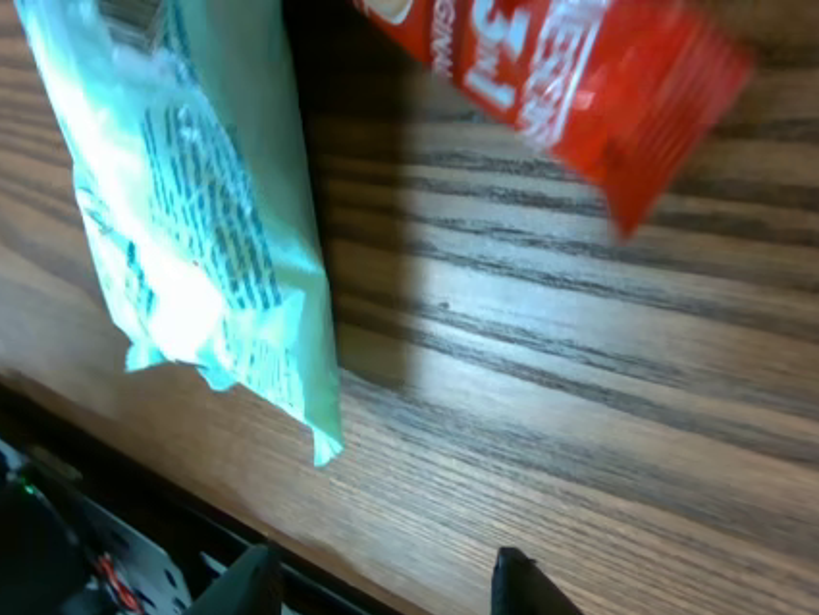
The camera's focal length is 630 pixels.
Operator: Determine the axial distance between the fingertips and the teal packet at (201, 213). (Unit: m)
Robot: 0.050
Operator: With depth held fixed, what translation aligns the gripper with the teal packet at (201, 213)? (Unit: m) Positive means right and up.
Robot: [-0.036, 0.044]
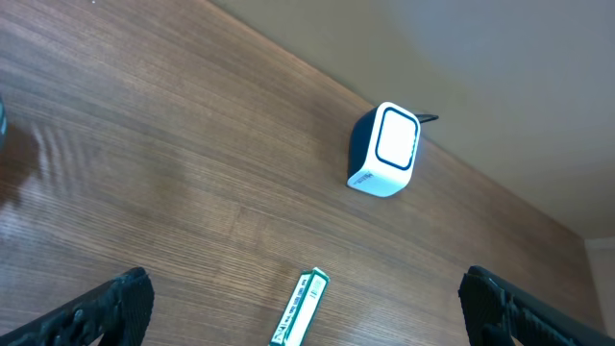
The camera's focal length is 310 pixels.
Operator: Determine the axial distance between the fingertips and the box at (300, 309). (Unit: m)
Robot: 0.173
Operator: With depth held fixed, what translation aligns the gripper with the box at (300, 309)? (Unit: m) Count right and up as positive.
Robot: [-0.008, -0.216]
